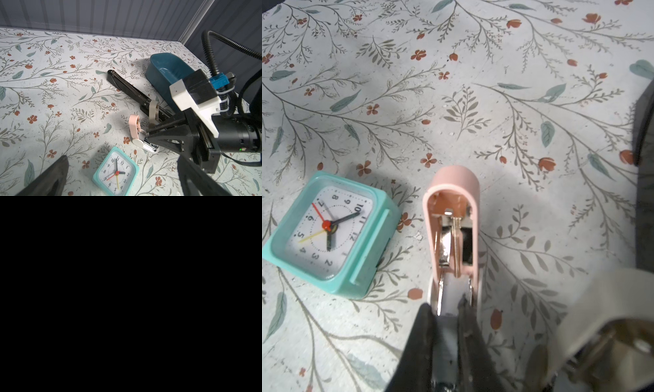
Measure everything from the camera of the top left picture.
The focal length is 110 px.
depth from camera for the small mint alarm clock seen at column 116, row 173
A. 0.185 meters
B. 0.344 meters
A
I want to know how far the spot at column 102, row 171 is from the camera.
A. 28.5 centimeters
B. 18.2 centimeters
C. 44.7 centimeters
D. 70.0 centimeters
B
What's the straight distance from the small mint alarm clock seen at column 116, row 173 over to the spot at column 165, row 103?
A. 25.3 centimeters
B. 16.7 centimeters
A
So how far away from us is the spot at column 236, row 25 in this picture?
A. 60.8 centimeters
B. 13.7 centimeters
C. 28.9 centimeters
A
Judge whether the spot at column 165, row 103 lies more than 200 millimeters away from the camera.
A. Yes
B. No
A
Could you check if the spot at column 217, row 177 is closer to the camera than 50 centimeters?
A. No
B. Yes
B
